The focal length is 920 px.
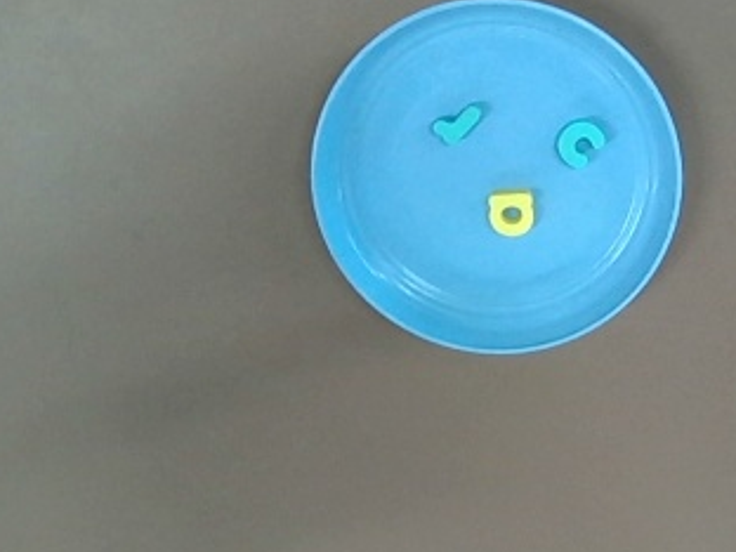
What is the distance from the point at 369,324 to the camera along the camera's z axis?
0.558 m

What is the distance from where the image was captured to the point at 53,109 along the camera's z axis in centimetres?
53.8

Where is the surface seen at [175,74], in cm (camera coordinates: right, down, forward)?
(-10.3, -10.9, 51.7)

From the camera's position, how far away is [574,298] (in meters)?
0.514

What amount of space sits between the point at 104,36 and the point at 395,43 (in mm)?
160

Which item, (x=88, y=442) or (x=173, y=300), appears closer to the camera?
(x=173, y=300)

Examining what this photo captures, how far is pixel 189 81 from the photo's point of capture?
517mm

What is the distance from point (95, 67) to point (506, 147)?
22.8 cm

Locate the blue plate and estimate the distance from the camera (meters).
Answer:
[411,267], 0.528 meters

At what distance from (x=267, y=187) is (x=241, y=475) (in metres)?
0.204

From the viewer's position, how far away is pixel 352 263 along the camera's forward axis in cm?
52.0

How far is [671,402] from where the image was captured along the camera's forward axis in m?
0.543

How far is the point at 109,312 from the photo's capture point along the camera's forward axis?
0.586 metres

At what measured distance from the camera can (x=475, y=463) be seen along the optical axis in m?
0.586

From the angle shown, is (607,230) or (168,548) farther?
(168,548)

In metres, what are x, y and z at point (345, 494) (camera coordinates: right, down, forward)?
(-0.014, 0.146, 0.612)

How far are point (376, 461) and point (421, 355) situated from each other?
86 millimetres

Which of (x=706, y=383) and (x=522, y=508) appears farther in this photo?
(x=522, y=508)
